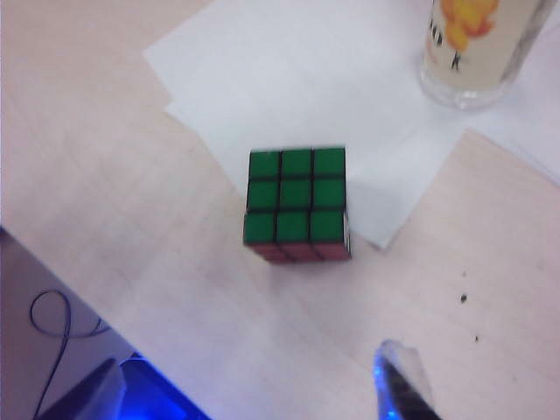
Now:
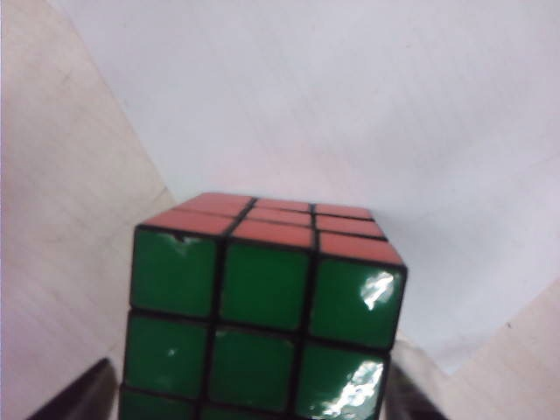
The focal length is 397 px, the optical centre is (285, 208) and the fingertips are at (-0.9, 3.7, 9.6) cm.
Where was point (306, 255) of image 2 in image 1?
[307, 150]
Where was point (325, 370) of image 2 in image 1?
[321, 186]
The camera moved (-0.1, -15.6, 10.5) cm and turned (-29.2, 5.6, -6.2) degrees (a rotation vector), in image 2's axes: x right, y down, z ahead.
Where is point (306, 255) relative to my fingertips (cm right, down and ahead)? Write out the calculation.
In image 1: (307, 150)
Lens distortion: small
Without the rotation = (307, 150) rotated by (29.2, -5.6, 6.2) degrees = (289, -95)
Parallax in y = -95 - 255 = -350 px
Pixels from centre = -95 - 208 = -303 px
Depth = (focal length · move down - pixels from centre · move ahead) / parallax = (397 · (-15.6) - (-303) · 10.5) / (-350) = (-6193.2 - (-3181.5)) / (-350) = -3011.7 / (-350) = 8.6 cm
Right of the camera = (x - centre x) · depth / focal length = (306 - 285) · 8.6 / 397 = 0.5 cm
Down from the camera = (y - centre y) · depth / focal length = (255 - 208) · 8.6 / 397 = 1.0 cm
Offset = (right, down, depth) - fingertips = (0.5, 1.0, 8.6) - (-0.9, 3.7, 9.6) = (1.4, -2.7, -1.0) cm
Between the fingers? no
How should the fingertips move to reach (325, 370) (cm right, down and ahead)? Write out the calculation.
In image 1: (321, 186)
Lens distortion: small
Without the rotation = (321, 186) rotated by (29.2, -5.6, 6.2) degrees = (299, -40)
Parallax in y = -40 - 370 = -410 px
Pixels from centre = -40 - 208 = -248 px
Depth = (focal length · move down - pixels from centre · move ahead) / parallax = (397 · (-15.6) - (-248) · 10.5) / (-410) = (-6193.2 - (-2604)) / (-410) = -3589.2 / (-410) = 8.8 cm
Right of the camera = (x - centre x) · depth / focal length = (325 - 285) · 8.8 / 397 = 0.9 cm
Down from the camera = (y - centre y) · depth / focal length = (370 - 208) · 8.8 / 397 = 3.6 cm
Offset = (right, down, depth) - fingertips = (0.9, 3.6, 8.8) - (-0.9, 3.7, 9.6) = (1.8, -0.1, -0.8) cm
Between the fingers? yes
